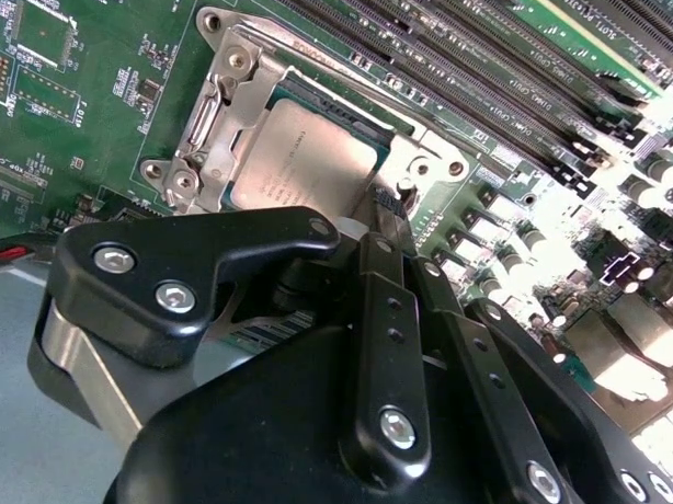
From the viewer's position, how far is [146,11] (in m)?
0.13

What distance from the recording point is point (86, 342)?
7.1 cm

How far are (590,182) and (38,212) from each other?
200mm

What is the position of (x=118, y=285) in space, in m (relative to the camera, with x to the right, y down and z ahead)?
(-0.036, 0.005, 0.071)

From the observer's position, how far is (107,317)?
7.0 centimetres

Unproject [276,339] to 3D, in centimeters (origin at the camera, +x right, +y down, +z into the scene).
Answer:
(-2.6, 3.8, 19.1)

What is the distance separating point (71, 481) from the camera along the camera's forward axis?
0.13m

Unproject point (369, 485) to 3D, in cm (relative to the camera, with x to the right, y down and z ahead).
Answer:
(0.5, 3.4, 6.2)

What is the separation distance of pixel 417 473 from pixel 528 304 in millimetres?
143

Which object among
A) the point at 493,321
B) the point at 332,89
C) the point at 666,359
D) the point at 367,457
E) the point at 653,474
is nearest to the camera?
the point at 367,457

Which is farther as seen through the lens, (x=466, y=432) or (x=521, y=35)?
(x=521, y=35)

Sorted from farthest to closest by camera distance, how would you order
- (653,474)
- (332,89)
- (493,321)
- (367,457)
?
(332,89) → (493,321) → (653,474) → (367,457)

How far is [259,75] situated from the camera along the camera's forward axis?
13.5 centimetres

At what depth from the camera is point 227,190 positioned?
0.506ft

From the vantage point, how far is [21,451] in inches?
5.02

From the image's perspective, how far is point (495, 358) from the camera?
0.09 m

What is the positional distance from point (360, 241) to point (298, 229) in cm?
2.1

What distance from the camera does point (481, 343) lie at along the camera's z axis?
3.75 inches

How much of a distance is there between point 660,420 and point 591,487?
0.12 m

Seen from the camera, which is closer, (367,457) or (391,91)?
(367,457)

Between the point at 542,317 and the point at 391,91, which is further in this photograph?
the point at 542,317

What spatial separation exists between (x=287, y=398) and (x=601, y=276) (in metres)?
0.14

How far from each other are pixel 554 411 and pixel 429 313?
1.35 inches
